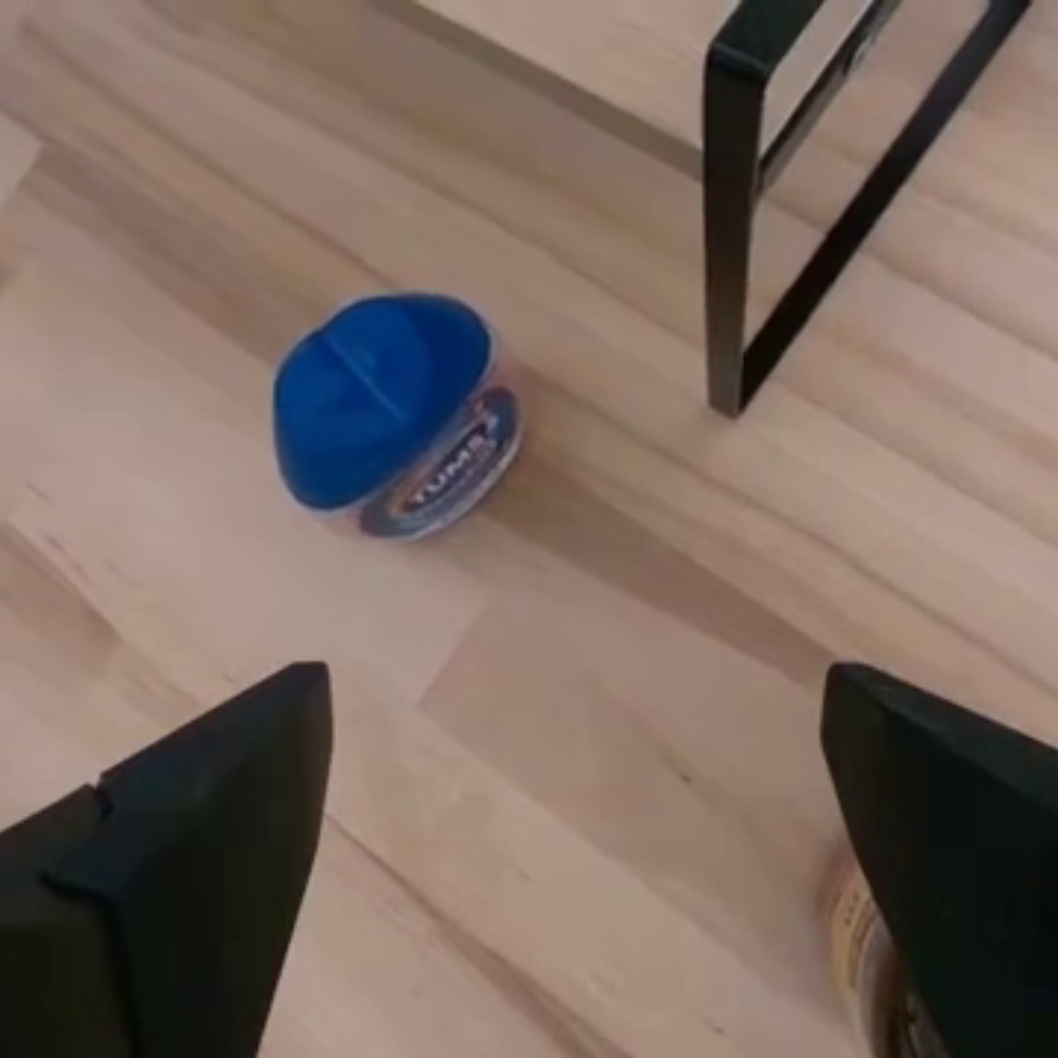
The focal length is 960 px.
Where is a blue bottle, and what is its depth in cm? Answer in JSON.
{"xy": [398, 398], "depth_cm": 24.7}
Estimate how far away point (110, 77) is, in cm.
39.6
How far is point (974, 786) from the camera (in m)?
0.078
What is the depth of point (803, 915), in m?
0.284
